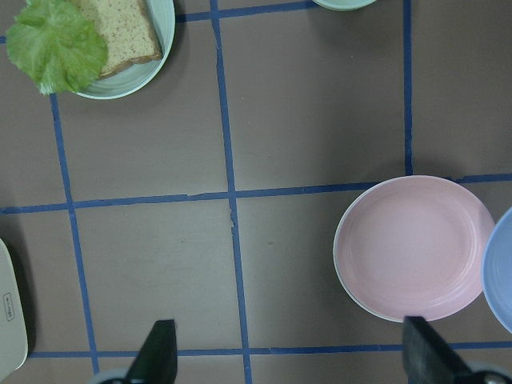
the pale pink plate at (411, 238) L/R - right
end effector to the pale pink plate at (411, 238) axial - 34.5 cm
